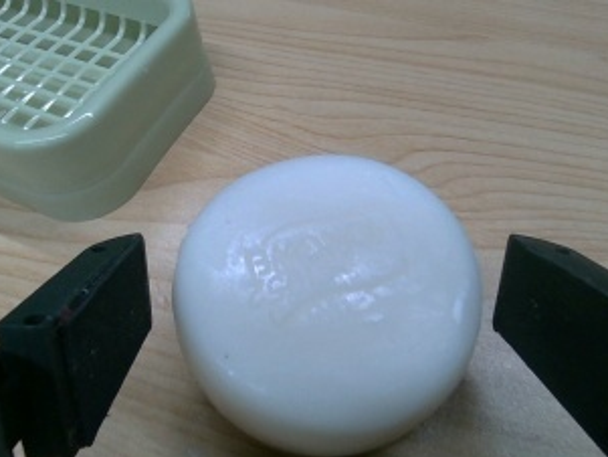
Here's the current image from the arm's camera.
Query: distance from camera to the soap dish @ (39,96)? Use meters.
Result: Around 0.152 meters.
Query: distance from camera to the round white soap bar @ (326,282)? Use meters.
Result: Around 0.087 meters.
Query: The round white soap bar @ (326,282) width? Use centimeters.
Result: roughly 6.0 centimeters
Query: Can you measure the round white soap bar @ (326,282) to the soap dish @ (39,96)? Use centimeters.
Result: About 12.8 centimeters, straight-line.
